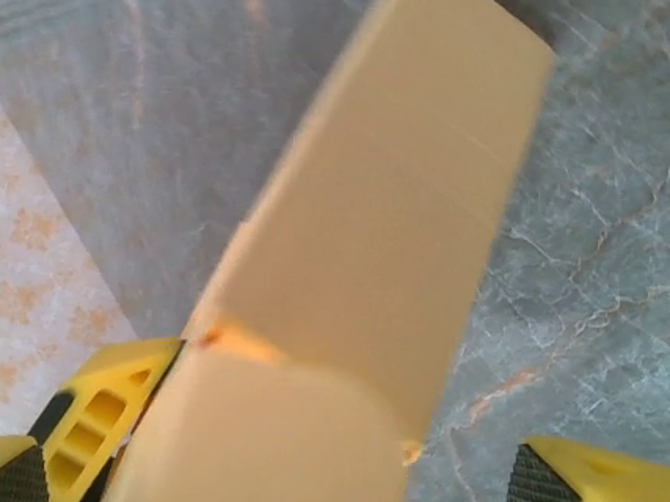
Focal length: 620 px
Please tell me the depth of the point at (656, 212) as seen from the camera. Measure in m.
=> 0.153 m
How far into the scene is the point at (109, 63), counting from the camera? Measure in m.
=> 0.366 m
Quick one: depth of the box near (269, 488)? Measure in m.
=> 0.096 m
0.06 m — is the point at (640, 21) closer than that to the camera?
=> no
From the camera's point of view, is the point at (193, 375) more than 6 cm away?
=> yes
